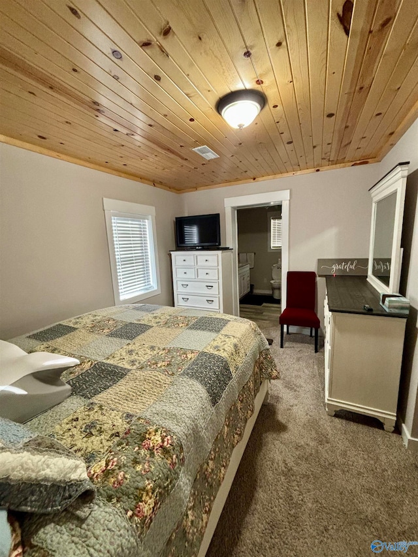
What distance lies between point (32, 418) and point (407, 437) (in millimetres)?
2208

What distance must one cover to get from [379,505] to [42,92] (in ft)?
9.97

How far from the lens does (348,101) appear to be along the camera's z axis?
1531mm

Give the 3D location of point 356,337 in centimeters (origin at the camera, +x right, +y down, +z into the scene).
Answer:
(111, 44, 166)

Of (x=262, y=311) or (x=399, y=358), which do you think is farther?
(x=262, y=311)

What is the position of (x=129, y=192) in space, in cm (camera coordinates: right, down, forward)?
(-105, -113, 294)

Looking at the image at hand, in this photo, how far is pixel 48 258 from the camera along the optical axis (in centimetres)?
210

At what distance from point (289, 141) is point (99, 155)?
1.90 m

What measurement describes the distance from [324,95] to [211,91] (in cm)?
75

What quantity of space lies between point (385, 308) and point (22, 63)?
8.62 feet

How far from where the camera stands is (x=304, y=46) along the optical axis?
1.09 metres

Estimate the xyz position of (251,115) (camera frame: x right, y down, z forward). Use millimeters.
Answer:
(297, -1128, 1537)

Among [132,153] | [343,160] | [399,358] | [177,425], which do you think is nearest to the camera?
[177,425]

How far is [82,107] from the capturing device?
1.50m

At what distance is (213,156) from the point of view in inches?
94.0

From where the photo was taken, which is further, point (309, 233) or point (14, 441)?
point (309, 233)

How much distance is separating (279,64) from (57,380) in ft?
6.39

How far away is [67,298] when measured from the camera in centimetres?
227

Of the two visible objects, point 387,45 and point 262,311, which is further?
point 262,311

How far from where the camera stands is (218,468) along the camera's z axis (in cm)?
103

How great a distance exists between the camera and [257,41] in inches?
41.6

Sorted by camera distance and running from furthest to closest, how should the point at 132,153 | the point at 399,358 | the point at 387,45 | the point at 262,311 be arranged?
the point at 262,311 → the point at 132,153 → the point at 399,358 → the point at 387,45

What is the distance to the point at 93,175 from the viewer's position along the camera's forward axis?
2484mm
